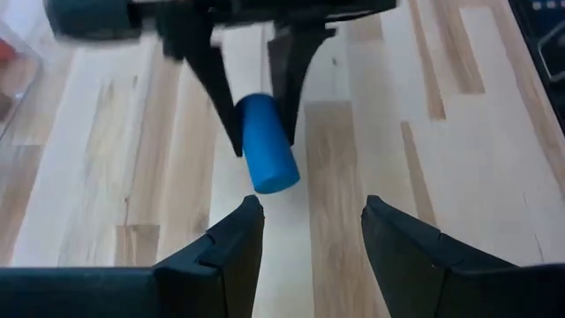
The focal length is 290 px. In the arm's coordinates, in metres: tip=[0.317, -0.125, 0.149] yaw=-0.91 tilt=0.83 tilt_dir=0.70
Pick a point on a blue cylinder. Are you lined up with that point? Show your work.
Blue cylinder: at (271, 163)
Spot straight below the gripper: (306, 263)
Gap right in the picture ≈ -0.021 m
Gap up in the picture ≈ 0.051 m
Picture right, in the arm's axes = (cos(yaw), sin(yaw)) = (cos(-0.91), sin(-0.91)) = (0.614, -0.790)
Picture up, in the arm's axes = (-sin(yaw), cos(yaw)) = (0.790, 0.614)
Move = gap right × picture right + gap up × picture up = -0.021 × (0.614, -0.790) + 0.051 × (0.790, 0.614) = (0.027, 0.048) m
Target = tip + move = (0.317, -0.125) + (0.027, 0.048) = (0.344, -0.077) m
Distance to move = √(0.027² + 0.048²) = 0.055 m
Lined up (within 0.02 m)? 0.055 ≥ 0.02, so no
